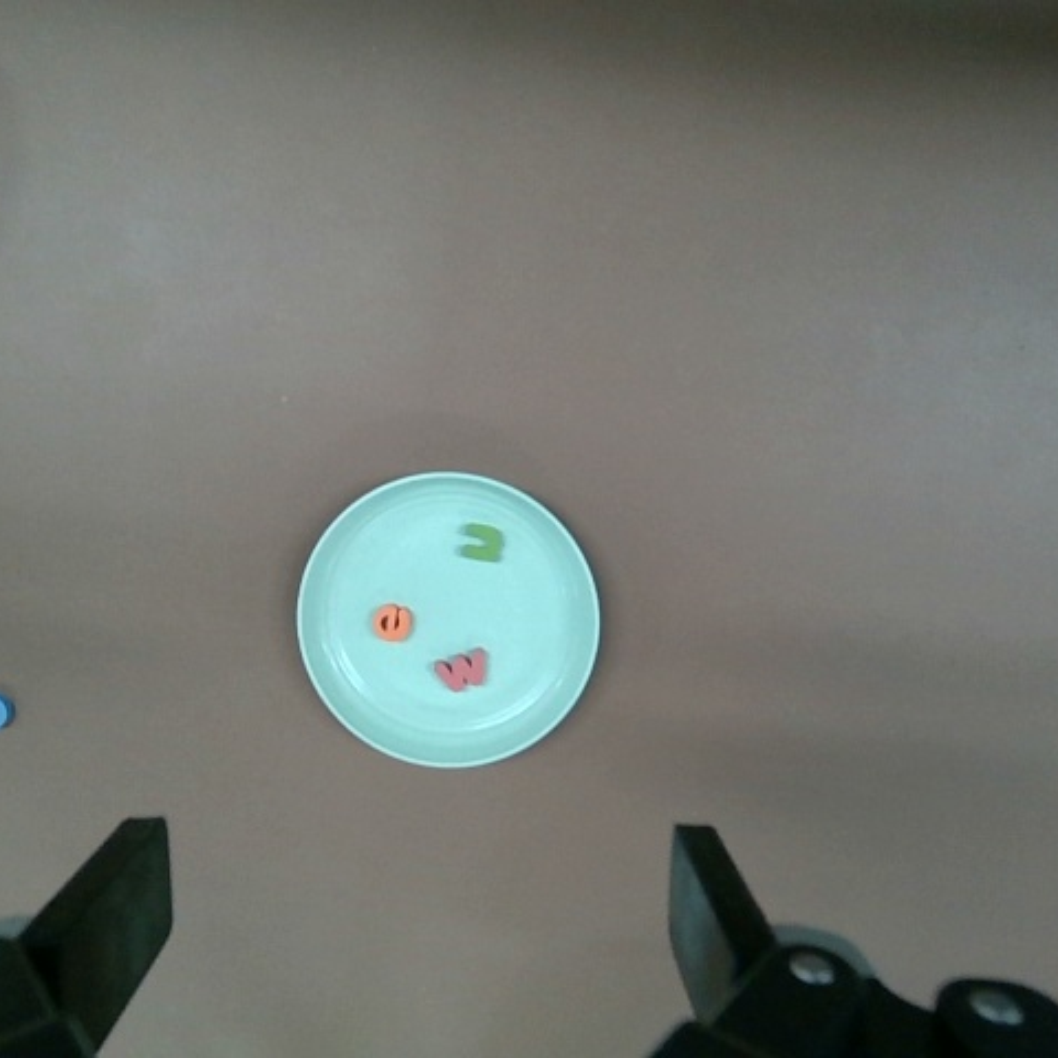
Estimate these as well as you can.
Question: Width of the blue plate please.
A. 954 mm
B. 198 mm
C. 435 mm
D. 91 mm
Answer: B.

Question: What depth does the camera see the blue plate at?
A. 1205 mm
B. 835 mm
C. 578 mm
D. 1740 mm
Answer: C.

